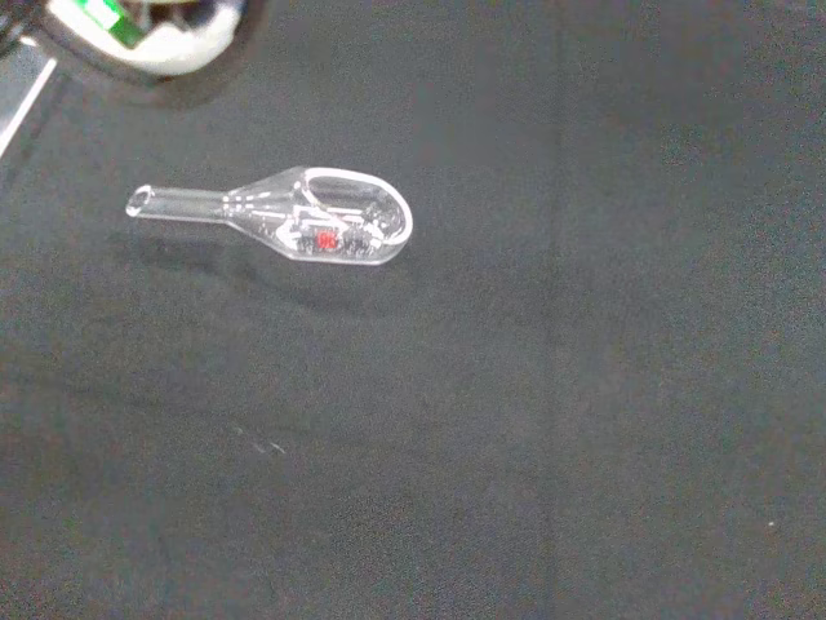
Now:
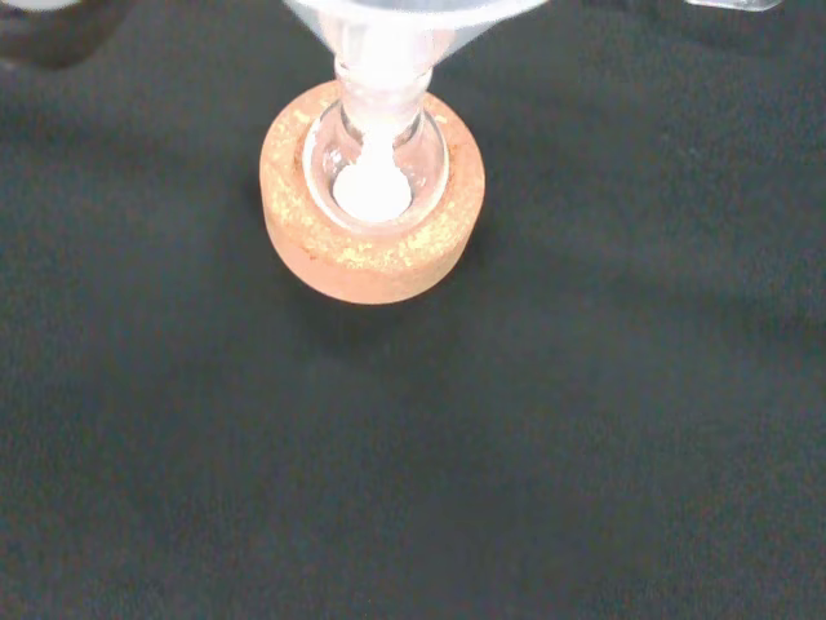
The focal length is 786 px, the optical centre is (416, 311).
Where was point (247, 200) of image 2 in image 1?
out of view
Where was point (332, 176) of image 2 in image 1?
out of view
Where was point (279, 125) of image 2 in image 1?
out of view
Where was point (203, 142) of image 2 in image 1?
out of view
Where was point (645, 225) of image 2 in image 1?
[193, 554]
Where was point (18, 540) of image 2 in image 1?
out of view
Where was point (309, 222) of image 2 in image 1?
out of view
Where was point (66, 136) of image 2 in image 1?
out of view
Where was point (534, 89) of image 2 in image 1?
[68, 379]
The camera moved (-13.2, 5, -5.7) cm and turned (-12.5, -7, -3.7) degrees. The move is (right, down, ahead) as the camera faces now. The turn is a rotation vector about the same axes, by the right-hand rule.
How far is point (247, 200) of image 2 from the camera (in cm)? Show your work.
Match in image 1: out of view, so can't triangulate
Estimated depth ≈ 29.7 cm
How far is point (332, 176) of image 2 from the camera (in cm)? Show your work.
Match in image 1: out of view, so can't triangulate
Estimated depth ≈ 26.3 cm
